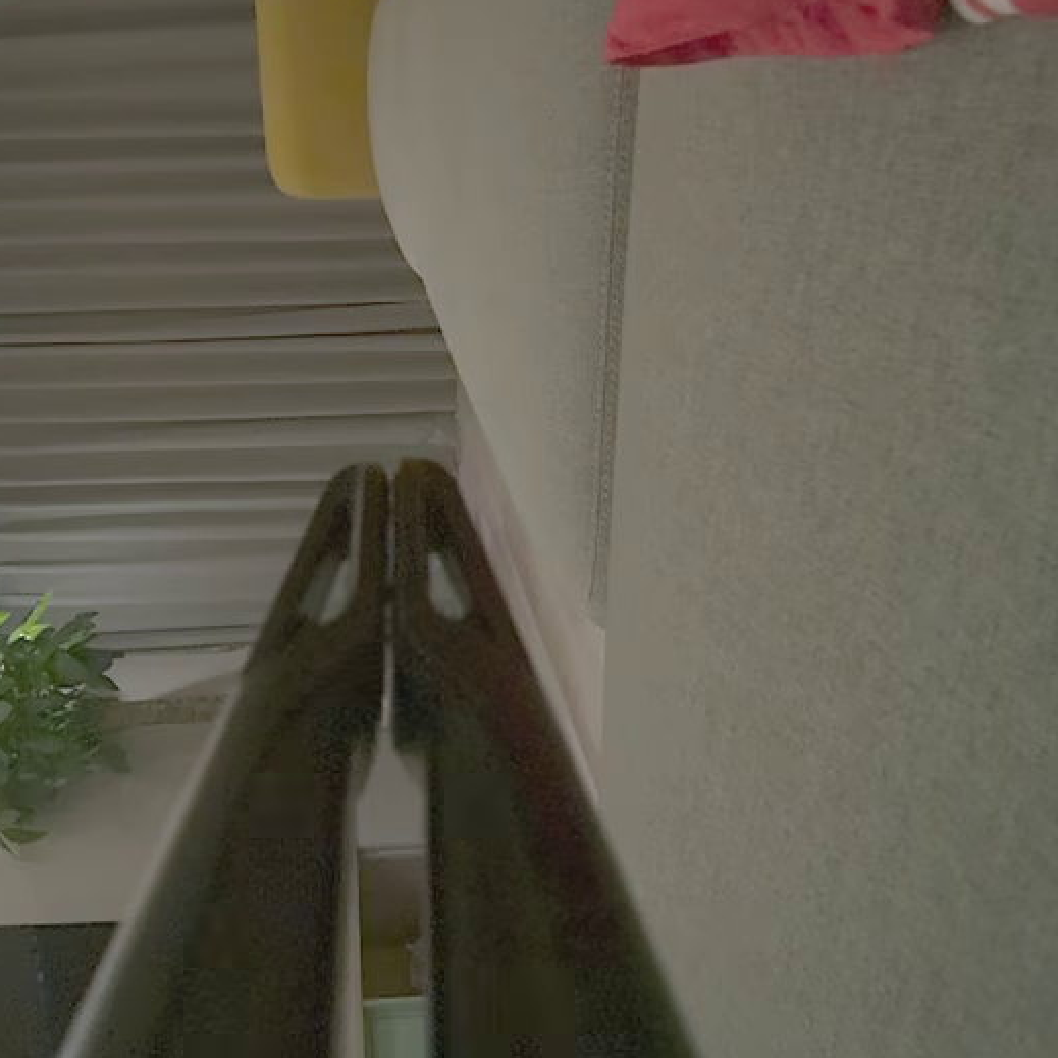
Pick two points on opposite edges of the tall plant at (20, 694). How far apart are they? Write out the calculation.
Actual size ≈ 76.0 cm
Opposite edges: (9, 614), (40, 834)
Apparent size = √((40 - 9)² + (834 - 614)²) = 222 px
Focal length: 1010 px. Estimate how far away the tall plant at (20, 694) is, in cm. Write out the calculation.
Depth = focal length × actual size / apparent size = 1010 × 76.0 / 222 = 345.8 cm
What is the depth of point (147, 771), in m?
3.570
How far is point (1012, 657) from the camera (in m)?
0.165
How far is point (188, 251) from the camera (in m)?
3.736
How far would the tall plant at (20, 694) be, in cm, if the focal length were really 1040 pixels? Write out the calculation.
Depth = focal length × actual size / apparent size = 1040 × 76.0 / 222 = 356.0 cm
